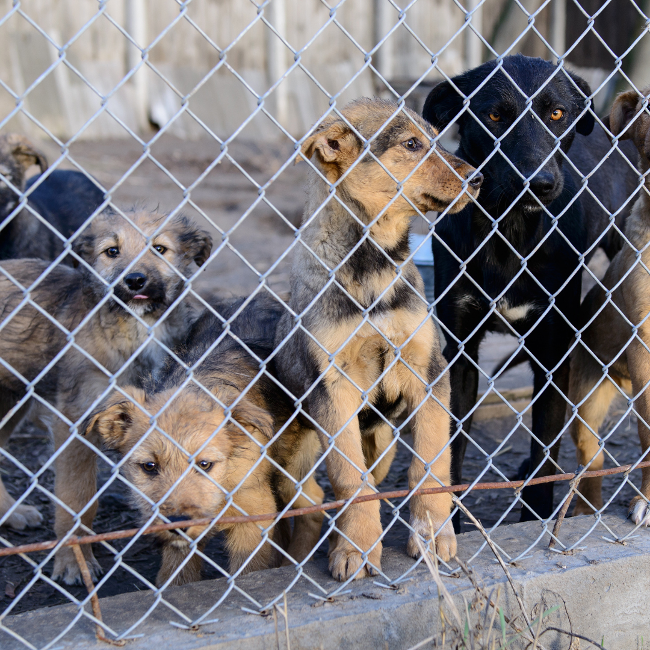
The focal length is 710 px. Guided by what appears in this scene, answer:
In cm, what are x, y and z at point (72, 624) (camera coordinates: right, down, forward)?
(-73, 87, 207)

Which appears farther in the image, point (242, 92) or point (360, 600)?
point (242, 92)

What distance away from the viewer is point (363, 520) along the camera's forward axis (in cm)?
267

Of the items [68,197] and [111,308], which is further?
[68,197]

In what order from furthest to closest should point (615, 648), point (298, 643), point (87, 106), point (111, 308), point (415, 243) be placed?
1. point (87, 106)
2. point (415, 243)
3. point (111, 308)
4. point (615, 648)
5. point (298, 643)

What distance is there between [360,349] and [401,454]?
2092mm

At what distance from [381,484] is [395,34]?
517 inches

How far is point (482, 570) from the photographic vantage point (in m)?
2.52

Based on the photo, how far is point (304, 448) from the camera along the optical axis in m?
3.38

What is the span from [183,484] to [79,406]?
909 mm

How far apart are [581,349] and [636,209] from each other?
0.80m

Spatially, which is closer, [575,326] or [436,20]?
[575,326]

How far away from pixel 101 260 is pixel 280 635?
2219 millimetres

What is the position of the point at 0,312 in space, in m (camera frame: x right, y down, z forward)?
(-1.68, -0.07, 3.69)

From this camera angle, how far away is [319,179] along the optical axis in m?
2.92

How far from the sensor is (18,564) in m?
3.43

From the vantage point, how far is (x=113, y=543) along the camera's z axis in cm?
376

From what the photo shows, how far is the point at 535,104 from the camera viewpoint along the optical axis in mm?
3307

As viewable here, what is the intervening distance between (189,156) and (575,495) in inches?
397

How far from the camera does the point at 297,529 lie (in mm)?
3387

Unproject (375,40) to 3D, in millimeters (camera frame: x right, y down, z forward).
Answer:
(1045, -5913, 14836)

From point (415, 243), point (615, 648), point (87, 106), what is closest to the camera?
point (615, 648)

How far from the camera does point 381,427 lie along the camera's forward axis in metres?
3.46
